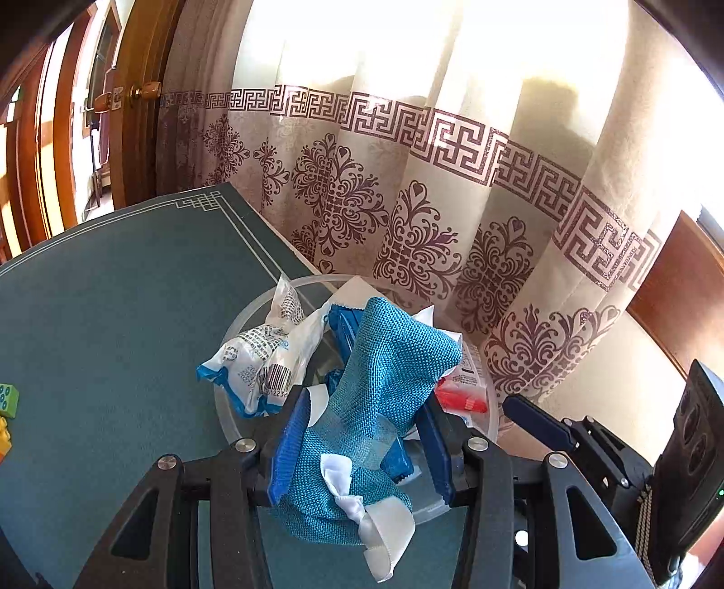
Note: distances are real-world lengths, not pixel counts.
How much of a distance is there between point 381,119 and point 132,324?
1.083 ft

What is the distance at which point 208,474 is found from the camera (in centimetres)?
6.4

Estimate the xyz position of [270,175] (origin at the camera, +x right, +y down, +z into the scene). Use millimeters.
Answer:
(-138, -212, 359)

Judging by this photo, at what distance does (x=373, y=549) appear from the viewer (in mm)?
72

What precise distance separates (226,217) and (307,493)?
392 mm

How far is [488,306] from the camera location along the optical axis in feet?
0.95

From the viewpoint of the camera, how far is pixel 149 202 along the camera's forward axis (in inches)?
13.40

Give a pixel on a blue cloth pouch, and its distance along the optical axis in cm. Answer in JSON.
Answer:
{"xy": [385, 363], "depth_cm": 9.6}

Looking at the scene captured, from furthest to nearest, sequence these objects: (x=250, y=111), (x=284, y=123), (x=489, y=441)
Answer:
1. (x=250, y=111)
2. (x=284, y=123)
3. (x=489, y=441)

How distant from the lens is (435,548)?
14.5cm

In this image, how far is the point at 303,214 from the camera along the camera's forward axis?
0.46 metres

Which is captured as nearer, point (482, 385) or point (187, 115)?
point (482, 385)

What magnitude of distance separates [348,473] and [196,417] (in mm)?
143

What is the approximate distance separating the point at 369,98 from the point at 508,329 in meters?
0.27

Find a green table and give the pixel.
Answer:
(113, 317)

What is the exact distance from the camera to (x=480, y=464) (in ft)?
0.22

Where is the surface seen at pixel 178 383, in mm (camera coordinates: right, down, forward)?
(-147, 52, 182)

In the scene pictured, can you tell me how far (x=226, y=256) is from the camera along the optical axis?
0.30 metres

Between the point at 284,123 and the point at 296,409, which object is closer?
the point at 296,409
